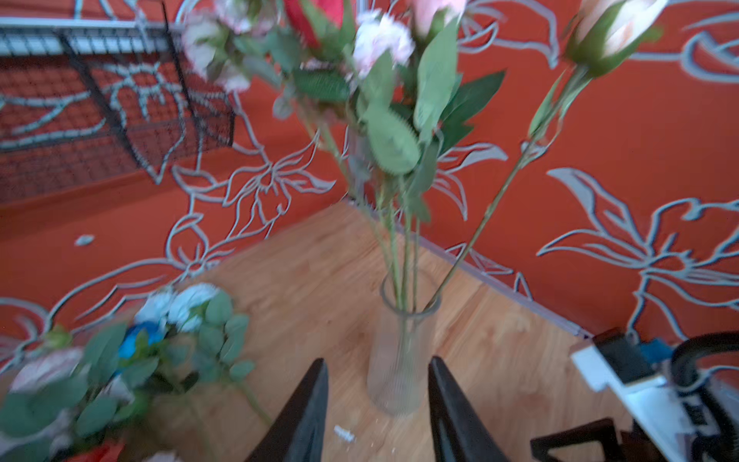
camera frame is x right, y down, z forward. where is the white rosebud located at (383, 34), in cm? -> (0.7, -14.7, 21.7)
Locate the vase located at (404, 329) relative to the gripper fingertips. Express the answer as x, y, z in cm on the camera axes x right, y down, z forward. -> (3.2, 5.9, 18.9)
